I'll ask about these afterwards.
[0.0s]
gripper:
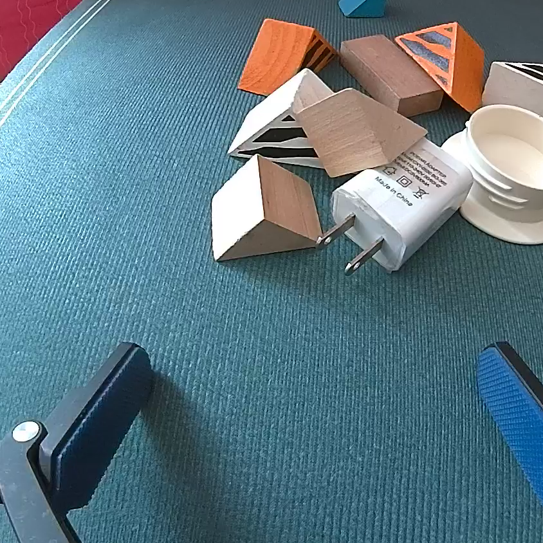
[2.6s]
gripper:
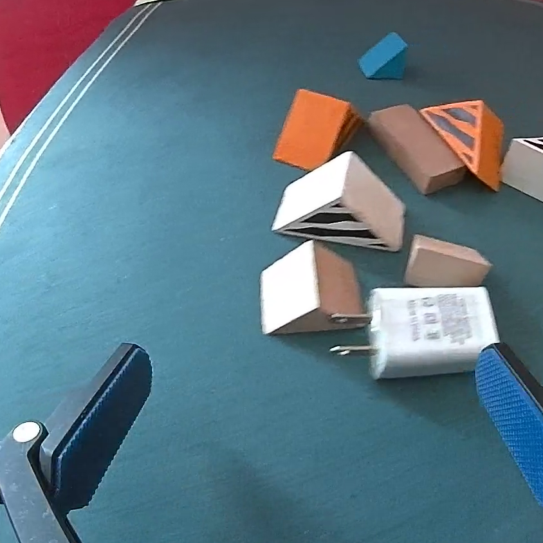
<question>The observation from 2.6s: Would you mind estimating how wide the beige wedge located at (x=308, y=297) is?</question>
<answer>approx. 4.0 cm</answer>
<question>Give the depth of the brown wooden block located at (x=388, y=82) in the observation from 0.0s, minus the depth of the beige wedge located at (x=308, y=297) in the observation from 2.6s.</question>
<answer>3.5 cm</answer>
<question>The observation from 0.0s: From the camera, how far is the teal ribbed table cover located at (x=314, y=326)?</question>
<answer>approx. 12.0 cm</answer>
